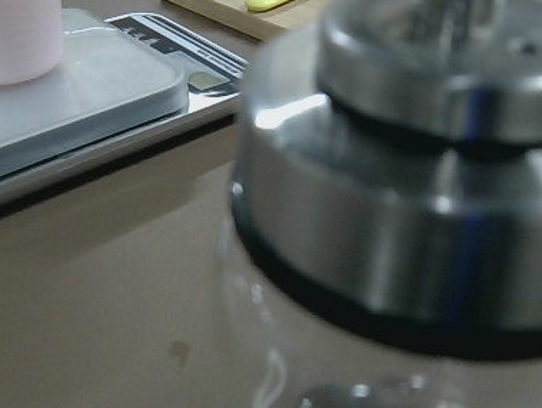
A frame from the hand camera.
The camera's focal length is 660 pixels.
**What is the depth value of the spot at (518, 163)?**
Close to 12.6 centimetres.

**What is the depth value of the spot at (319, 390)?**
Close to 23.5 centimetres.

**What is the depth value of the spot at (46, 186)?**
Close to 33.9 centimetres.

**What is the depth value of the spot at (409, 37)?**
Close to 12.3 centimetres.

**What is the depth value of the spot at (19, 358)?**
Close to 25.5 centimetres.

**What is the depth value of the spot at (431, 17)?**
Close to 12.0 centimetres.

